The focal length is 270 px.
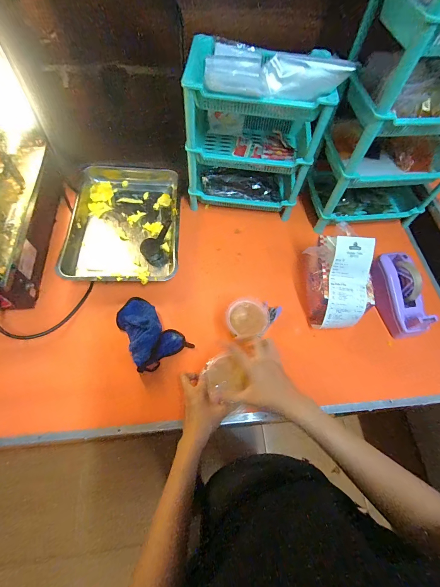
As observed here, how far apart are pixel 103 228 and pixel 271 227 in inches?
18.95

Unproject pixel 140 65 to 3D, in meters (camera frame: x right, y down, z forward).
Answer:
(-0.203, -0.584, 0.703)

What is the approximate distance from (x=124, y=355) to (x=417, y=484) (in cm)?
56.4

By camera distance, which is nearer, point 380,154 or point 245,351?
point 245,351

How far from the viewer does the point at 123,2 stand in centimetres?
61.8

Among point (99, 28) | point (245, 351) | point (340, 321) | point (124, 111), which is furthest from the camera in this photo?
point (124, 111)

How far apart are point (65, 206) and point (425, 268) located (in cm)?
101.8

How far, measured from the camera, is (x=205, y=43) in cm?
59.1

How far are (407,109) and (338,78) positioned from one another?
0.172 meters

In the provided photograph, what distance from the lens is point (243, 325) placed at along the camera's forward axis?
1.832 ft

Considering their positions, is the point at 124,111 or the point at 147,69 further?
the point at 124,111

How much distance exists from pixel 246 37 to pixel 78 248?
656mm

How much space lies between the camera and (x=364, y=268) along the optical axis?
582mm

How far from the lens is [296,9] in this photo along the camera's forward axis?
59.5 cm

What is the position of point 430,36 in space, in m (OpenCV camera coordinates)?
(0.318, -0.389, 0.414)

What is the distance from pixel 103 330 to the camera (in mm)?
632

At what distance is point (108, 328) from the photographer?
2.085 ft

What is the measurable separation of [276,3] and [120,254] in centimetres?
66.5

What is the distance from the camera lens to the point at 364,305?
0.580 meters

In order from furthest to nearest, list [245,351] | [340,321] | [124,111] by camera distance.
1. [124,111]
2. [340,321]
3. [245,351]

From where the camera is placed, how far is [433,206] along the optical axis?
0.746 meters

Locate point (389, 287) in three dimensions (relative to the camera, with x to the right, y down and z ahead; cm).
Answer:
(40.4, -1.4, 65.1)

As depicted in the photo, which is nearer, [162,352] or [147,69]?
[162,352]
